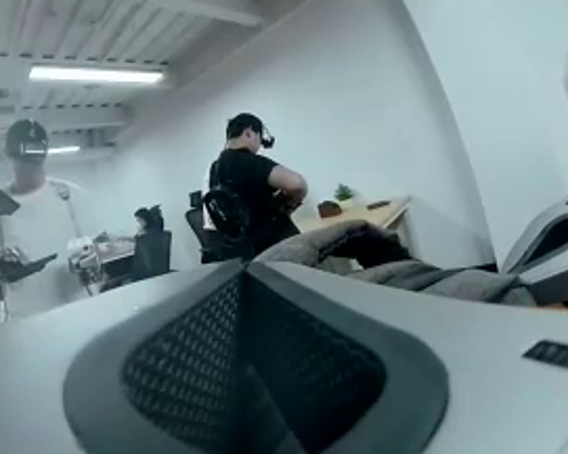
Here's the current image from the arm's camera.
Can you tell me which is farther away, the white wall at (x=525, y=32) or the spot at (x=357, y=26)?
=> spot at (x=357, y=26)
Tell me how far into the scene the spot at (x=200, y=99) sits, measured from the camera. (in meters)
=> 3.61
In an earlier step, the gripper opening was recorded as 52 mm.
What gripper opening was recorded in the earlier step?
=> The recorded gripper opening was 52 mm.
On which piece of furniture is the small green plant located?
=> The small green plant is on the wooden table.
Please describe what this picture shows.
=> The picture shows an indoor room with pale walls and ceiling lights, where two people wearing head-mounted gear stand near tables and chairs, with grey fabric and a dark mesh-like panel in the foreground.
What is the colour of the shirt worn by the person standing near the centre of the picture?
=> Black
